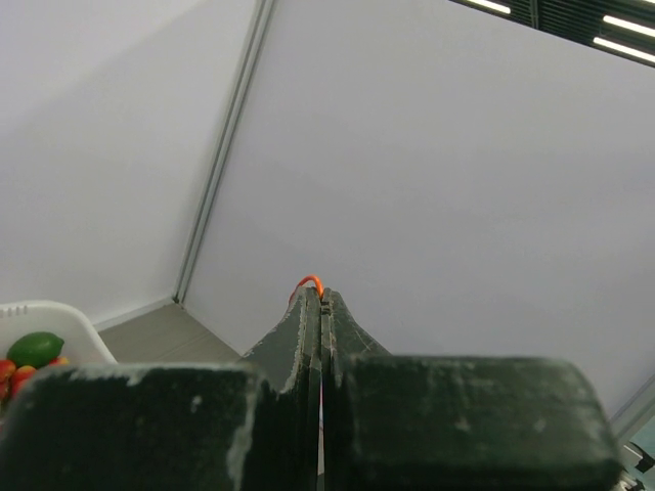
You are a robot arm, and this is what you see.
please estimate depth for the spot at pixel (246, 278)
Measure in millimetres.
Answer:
1059 millimetres
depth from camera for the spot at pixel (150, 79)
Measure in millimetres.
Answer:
755 millimetres
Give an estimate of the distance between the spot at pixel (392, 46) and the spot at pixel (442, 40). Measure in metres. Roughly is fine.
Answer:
0.10 metres
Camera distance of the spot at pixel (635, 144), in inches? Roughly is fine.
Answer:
25 inches
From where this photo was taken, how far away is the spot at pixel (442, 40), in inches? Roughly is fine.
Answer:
29 inches
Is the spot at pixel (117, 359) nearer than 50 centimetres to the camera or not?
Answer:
no
